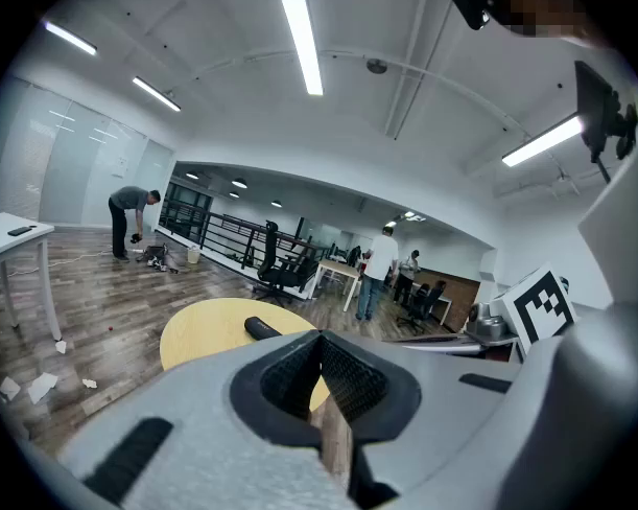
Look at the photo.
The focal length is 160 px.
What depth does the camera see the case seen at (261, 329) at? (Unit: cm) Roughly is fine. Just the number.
49
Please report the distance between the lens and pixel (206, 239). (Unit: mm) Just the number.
3664
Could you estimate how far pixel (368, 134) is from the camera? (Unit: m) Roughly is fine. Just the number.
2.47
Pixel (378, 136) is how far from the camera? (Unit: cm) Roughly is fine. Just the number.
244
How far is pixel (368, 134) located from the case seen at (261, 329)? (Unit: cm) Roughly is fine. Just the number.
340
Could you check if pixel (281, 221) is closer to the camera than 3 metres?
No
